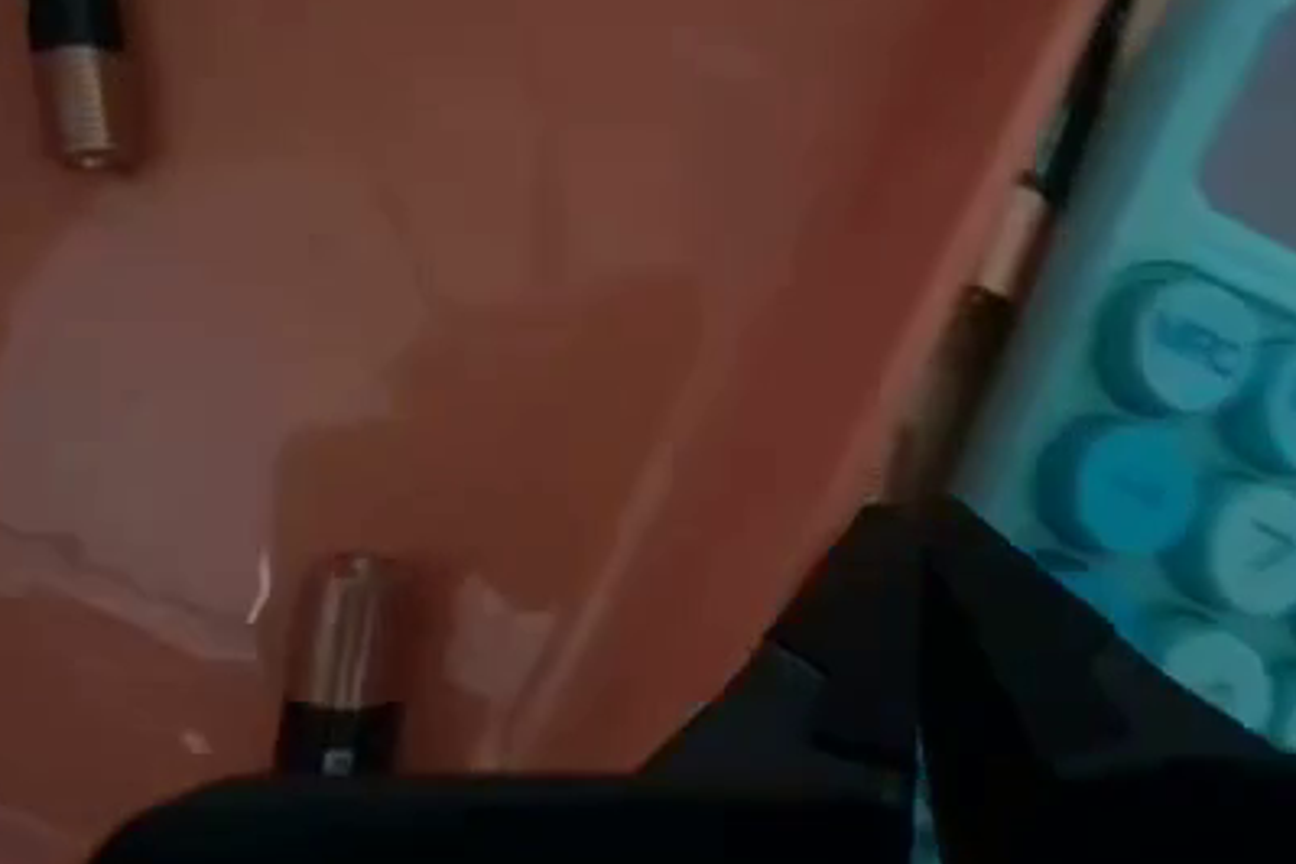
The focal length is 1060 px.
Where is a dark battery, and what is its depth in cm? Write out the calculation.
Pixel: (339, 722)
Endpoints: (290, 659), (396, 674)
Size in pixels = sqrt((396 - 290)^2 + (674 - 659)^2) = 107 px
True size: about 1.3 cm
Depth = focal length * true size / size in pixels = 1060 * 1.3 / 107 = 12.9 cm
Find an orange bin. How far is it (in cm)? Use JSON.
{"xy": [605, 37], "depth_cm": 14.3}
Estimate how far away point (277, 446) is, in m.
0.14
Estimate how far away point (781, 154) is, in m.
0.15
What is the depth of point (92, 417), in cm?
13.6
